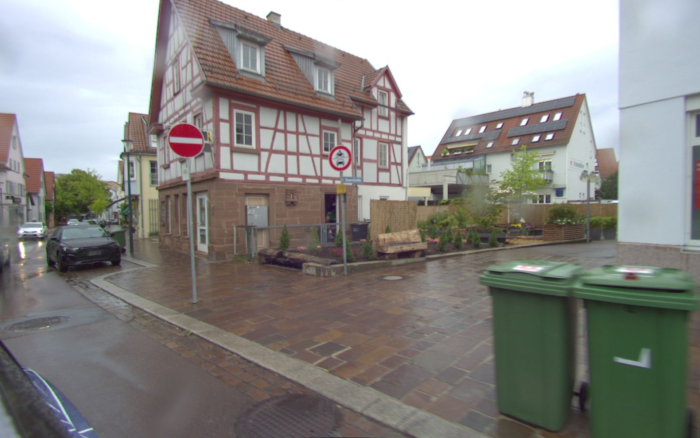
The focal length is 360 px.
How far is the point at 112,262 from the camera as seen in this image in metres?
12.7

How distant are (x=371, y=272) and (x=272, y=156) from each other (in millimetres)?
6443

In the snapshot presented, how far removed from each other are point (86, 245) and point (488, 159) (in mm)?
41369

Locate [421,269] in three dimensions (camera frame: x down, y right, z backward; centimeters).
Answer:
(139, 214, -1008)

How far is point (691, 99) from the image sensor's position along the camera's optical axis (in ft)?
20.9

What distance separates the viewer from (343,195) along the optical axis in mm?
15671

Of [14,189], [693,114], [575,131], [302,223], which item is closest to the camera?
[693,114]

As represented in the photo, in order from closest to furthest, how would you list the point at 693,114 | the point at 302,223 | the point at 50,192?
1. the point at 693,114
2. the point at 302,223
3. the point at 50,192

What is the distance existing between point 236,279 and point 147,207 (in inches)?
752

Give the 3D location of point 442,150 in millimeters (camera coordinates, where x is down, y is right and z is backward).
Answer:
(-8769, 13176, -49030)

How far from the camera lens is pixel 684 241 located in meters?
6.45

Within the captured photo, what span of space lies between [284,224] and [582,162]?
40966mm

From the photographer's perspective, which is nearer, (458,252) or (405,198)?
(458,252)

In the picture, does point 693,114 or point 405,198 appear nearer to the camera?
point 693,114

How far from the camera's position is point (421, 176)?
41585 mm

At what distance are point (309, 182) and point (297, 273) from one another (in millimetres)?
5663

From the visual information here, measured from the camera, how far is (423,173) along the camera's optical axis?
4144 cm

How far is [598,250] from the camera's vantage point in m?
12.3

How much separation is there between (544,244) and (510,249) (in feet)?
7.86

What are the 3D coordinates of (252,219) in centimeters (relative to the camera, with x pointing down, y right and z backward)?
(7, -324, -1281)

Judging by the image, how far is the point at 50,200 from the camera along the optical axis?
6982 cm

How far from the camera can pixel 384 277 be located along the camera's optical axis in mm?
9314

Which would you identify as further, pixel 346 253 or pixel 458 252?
pixel 458 252
